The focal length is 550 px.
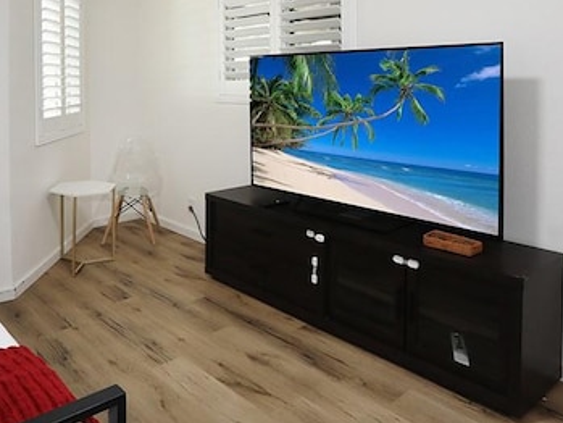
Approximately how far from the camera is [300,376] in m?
2.69

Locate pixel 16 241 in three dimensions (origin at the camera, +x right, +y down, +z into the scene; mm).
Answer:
(-1719, 198, 3389)

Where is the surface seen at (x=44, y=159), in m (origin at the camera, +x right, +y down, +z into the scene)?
(-1.72, -0.38, 3.77)

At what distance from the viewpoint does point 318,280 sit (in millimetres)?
3130

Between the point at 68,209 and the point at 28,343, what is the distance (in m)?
1.72

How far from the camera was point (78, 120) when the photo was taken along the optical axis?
4.39 m

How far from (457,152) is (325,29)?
4.34ft

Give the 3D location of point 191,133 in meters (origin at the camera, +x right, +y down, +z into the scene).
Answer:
(-0.77, -0.67, 4.56)

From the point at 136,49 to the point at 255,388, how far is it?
11.6ft

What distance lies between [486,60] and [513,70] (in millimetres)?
311

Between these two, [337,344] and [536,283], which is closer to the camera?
[536,283]

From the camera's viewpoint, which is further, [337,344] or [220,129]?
[220,129]

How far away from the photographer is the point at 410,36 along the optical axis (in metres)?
3.10

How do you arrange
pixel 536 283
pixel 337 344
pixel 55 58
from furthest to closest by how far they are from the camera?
1. pixel 55 58
2. pixel 337 344
3. pixel 536 283

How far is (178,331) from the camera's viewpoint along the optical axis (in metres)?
3.07

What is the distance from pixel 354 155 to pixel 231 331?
119 cm

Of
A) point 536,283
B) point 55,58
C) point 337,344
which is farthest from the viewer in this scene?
point 55,58

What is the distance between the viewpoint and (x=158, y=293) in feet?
11.7

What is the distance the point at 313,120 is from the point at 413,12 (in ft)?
2.63

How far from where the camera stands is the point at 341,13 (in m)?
3.38

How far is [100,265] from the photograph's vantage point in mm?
4005

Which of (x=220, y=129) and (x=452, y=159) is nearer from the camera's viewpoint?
(x=452, y=159)

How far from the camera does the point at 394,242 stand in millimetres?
2798
